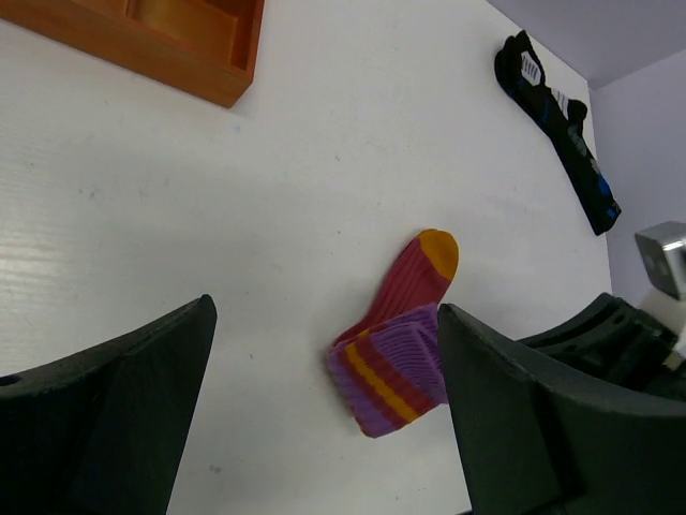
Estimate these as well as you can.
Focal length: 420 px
1. Tell me the distance from the viewpoint to point x=134, y=27. I need it in cm.
27.0
2. From where this photo was taken, how far away is point x=149, y=314 in cm?
29.5
3. Could you check if point x=194, y=380 is closer to the camera than 7 centimetres? Yes or no?
no
